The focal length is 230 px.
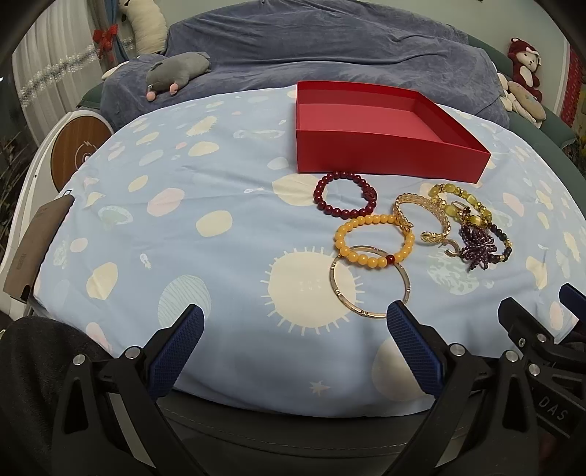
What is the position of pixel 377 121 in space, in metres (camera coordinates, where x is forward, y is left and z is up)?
(0.319, -0.139, 0.193)

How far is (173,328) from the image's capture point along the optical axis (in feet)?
0.266

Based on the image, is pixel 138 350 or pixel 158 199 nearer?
pixel 138 350

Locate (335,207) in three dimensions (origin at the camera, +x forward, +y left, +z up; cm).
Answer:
(19.3, -3.7, 2.6)

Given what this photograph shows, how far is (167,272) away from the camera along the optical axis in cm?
16.4

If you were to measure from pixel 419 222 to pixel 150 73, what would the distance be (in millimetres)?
1256

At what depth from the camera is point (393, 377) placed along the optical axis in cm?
10.8

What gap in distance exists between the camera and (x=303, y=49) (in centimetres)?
94.3

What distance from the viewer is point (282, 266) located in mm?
164

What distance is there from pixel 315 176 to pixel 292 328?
0.155 meters

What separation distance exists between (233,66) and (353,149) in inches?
51.25

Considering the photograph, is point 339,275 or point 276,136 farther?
point 276,136

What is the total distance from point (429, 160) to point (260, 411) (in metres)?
0.273

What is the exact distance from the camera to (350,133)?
19.3cm

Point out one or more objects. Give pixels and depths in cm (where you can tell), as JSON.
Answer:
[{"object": "empty red box", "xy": [388, 154], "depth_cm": 20.6}, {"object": "thin gold bangle", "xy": [335, 289]}, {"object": "gold chain cuff", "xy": [401, 214]}, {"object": "blue-grey blanket", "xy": [330, 48], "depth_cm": 92.2}, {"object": "grey plush toy", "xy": [176, 71], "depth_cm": 75.8}]

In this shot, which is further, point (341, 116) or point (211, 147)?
point (341, 116)

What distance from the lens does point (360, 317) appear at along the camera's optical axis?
136 millimetres

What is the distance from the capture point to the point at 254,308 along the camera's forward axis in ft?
0.472
